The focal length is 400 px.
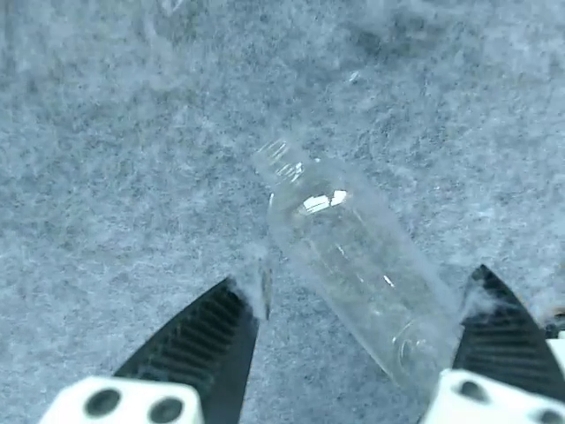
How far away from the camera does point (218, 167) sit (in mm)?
165

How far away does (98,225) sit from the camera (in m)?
0.168

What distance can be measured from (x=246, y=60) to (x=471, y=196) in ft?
0.364

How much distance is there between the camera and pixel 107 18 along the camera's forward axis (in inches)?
5.87

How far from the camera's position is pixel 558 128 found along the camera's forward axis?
6.64 inches

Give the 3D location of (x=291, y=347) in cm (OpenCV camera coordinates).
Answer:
(0.4, 6.5, 18.8)

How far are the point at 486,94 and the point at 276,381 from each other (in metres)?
0.158

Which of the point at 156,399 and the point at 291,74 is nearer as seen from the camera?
the point at 156,399

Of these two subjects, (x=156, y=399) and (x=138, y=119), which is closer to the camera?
(x=156, y=399)

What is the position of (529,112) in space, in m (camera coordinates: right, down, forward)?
(0.103, -0.041, 0.166)

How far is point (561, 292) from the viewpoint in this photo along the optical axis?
18.6cm

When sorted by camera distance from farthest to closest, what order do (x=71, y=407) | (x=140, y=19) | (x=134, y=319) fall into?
(x=134, y=319), (x=140, y=19), (x=71, y=407)

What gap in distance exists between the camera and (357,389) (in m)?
0.195

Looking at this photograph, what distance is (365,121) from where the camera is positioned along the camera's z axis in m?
0.164

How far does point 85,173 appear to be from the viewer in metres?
0.162

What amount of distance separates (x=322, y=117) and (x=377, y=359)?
4.61 inches

